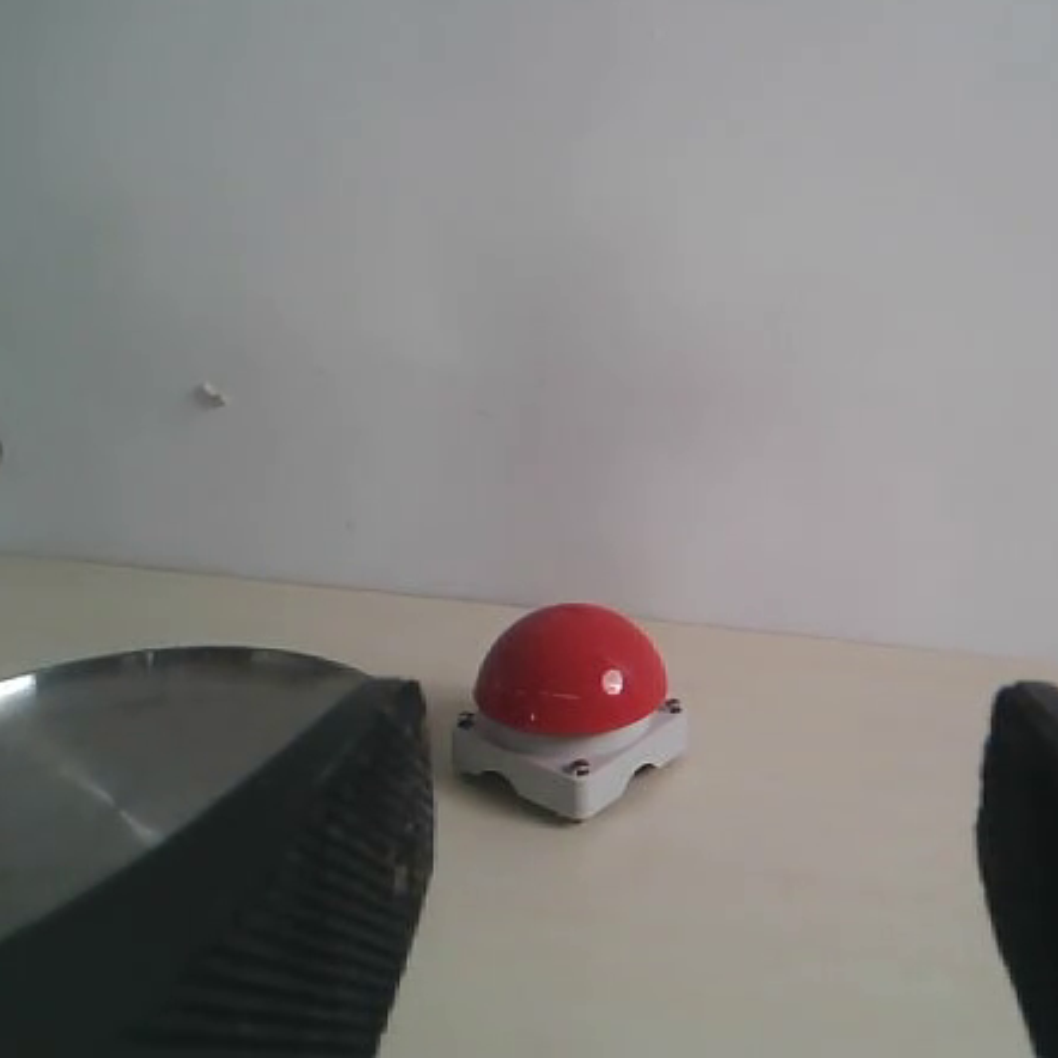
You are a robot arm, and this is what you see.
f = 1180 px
Input: To grasp the red button, what opening width is needed?
Output: Around 85 millimetres
Input: For this image, determine the depth of the red button.
Output: Around 527 millimetres
